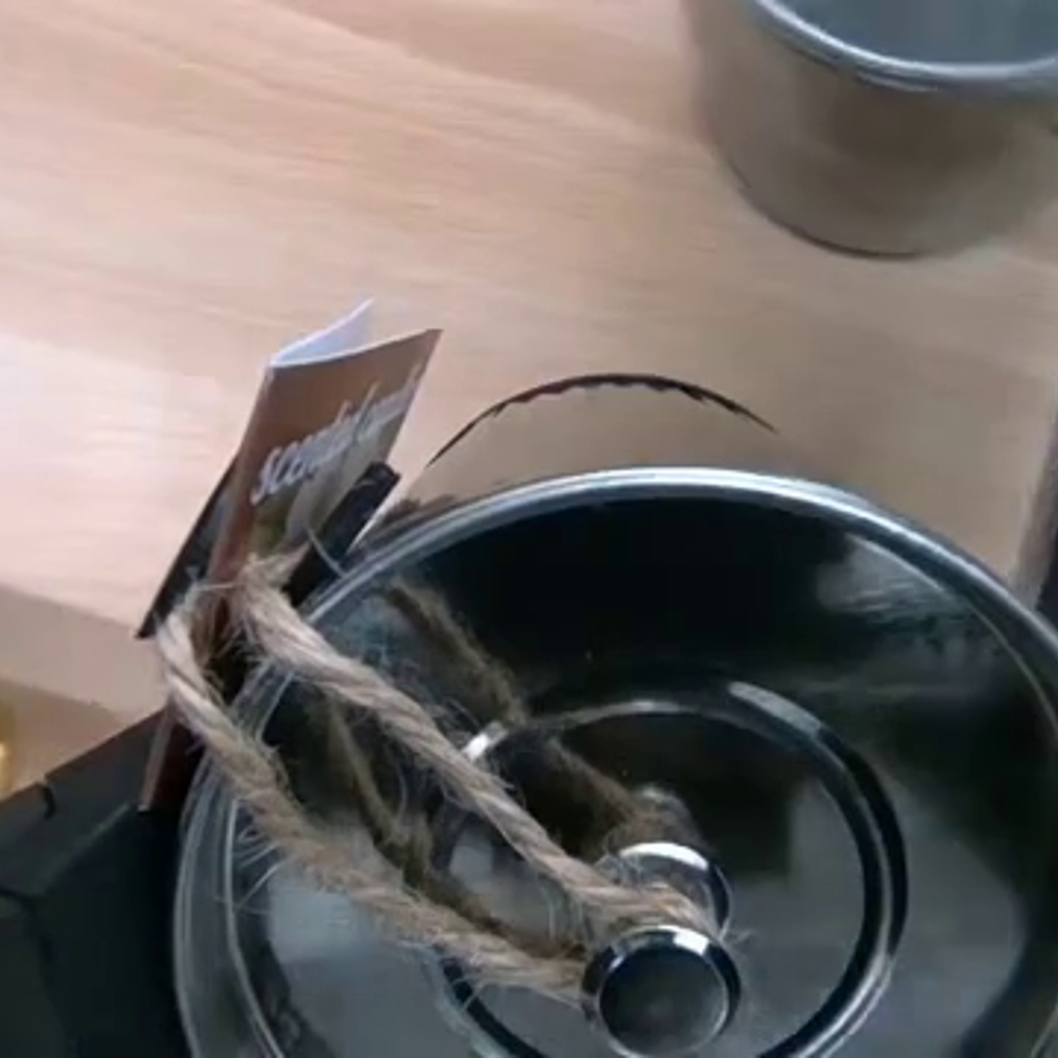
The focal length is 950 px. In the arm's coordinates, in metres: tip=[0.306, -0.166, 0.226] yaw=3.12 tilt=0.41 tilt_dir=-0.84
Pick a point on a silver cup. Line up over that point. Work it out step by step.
Silver cup: at (656, 768)
Going straight down, the gripper lands at: (651, 696)
Offset right in the picture ≈ 0.007 m
Offset up in the picture ≈ 0.002 m
Picture right, in the arm's axes = (cos(yaw), sin(yaw)) = (cos(3.12), sin(3.12)) = (-1.000, 0.022)
Picture up, in the arm's axes = (-sin(yaw), cos(yaw)) = (-0.022, -1.000)
Move = offset right · picture right + offset up · picture up = 0.007 · (-1.000, 0.022) + 0.002 · (-0.022, -1.000) = (-0.007, -0.002) m
Target = tip + move = (0.306, -0.166) + (-0.007, -0.002) = (0.299, -0.168) m
Length of the move = √((-0.007)² + (-0.002)²) = 0.007 m
Already lined up (within 0.02 m)? 0.007 < 0.02, so yes
